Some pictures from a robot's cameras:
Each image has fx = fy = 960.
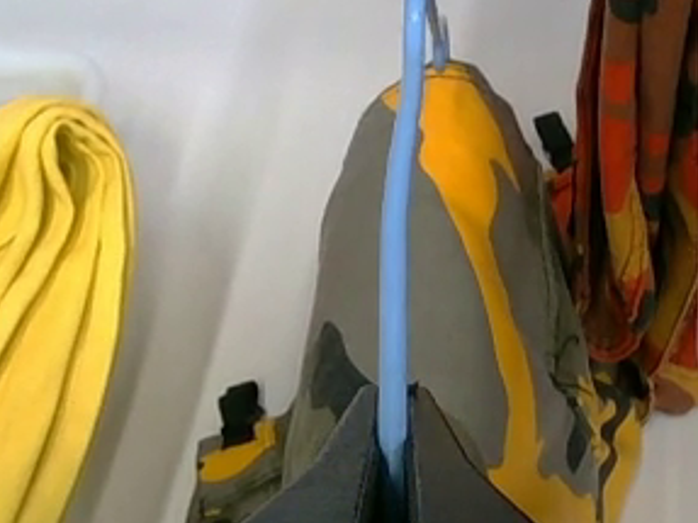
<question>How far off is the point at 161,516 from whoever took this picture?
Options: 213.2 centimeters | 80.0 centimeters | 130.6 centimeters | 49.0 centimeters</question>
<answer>49.0 centimeters</answer>
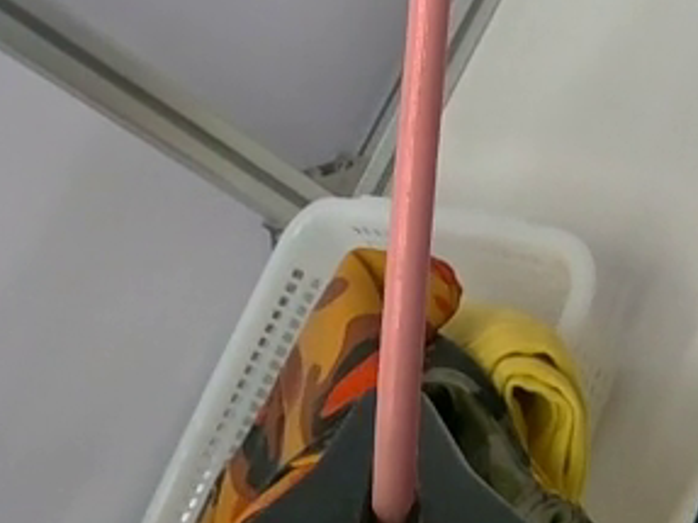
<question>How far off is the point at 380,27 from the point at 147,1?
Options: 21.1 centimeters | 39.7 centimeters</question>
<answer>21.1 centimeters</answer>
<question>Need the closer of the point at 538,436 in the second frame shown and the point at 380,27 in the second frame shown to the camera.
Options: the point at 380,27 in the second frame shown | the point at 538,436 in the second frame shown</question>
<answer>the point at 538,436 in the second frame shown</answer>
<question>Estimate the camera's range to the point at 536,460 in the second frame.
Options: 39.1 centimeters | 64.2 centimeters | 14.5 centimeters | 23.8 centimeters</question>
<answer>39.1 centimeters</answer>
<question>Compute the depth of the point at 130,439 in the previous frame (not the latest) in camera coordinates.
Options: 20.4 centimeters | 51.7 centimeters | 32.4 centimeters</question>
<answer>51.7 centimeters</answer>
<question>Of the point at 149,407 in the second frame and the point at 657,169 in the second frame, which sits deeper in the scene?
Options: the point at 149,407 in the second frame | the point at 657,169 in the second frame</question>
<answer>the point at 149,407 in the second frame</answer>
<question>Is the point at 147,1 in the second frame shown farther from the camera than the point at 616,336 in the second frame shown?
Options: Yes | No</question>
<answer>Yes</answer>
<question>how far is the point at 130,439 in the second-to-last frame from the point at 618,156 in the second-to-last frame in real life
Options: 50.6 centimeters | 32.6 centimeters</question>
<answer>32.6 centimeters</answer>
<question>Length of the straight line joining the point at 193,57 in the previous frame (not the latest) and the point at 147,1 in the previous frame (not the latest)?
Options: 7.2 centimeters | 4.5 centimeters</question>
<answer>7.2 centimeters</answer>
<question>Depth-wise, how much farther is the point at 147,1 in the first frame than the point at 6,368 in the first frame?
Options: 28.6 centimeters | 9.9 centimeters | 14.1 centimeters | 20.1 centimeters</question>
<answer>28.6 centimeters</answer>
